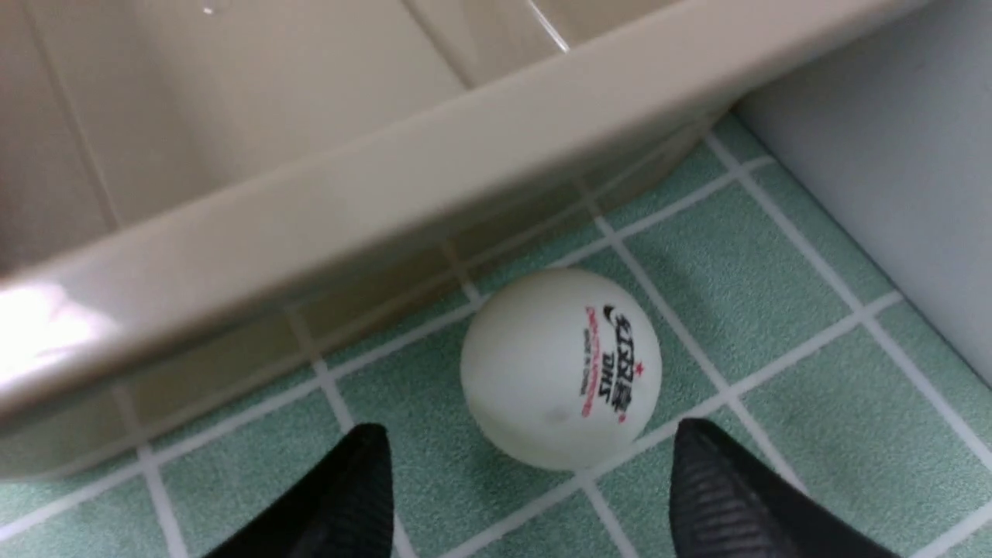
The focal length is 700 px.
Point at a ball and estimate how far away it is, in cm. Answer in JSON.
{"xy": [559, 349], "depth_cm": 12.0}
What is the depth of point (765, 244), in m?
0.178
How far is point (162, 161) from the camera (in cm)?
17.2
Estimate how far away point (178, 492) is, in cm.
14.2
